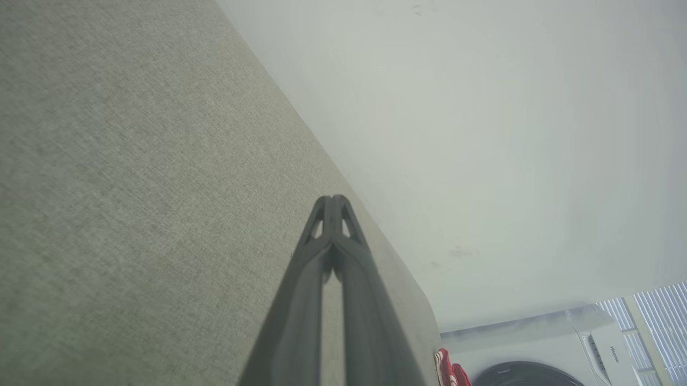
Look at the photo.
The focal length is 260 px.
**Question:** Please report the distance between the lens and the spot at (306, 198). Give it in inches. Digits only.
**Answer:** 12.0

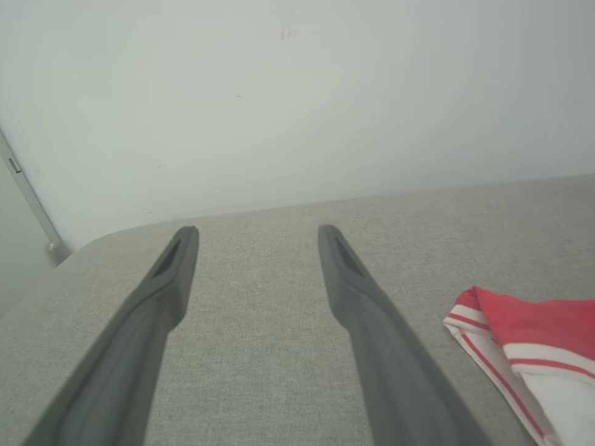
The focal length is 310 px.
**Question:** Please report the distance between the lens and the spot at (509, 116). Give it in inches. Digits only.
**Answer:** 24.2

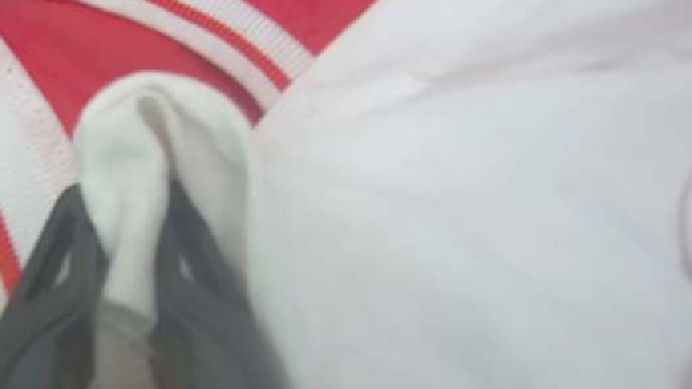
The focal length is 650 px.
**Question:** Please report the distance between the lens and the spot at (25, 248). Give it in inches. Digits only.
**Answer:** 3.7

